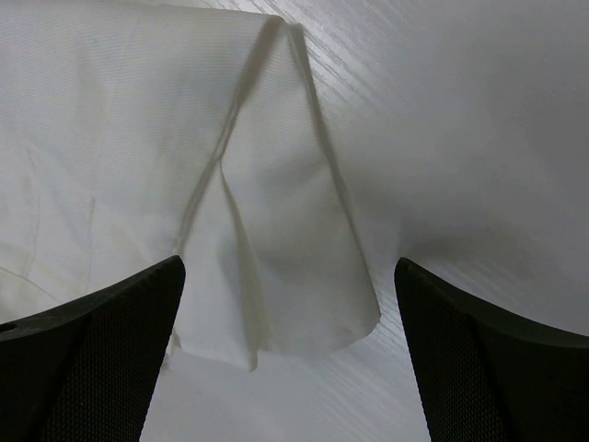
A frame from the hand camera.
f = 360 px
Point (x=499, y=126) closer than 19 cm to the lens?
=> Yes
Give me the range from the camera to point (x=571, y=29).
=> ~10.8 cm
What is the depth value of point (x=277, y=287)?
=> ~17.5 cm
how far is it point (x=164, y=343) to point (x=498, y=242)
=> ~12.9 cm
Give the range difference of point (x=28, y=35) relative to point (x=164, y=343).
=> ~2.9 cm
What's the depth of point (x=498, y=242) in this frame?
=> ~13.7 cm
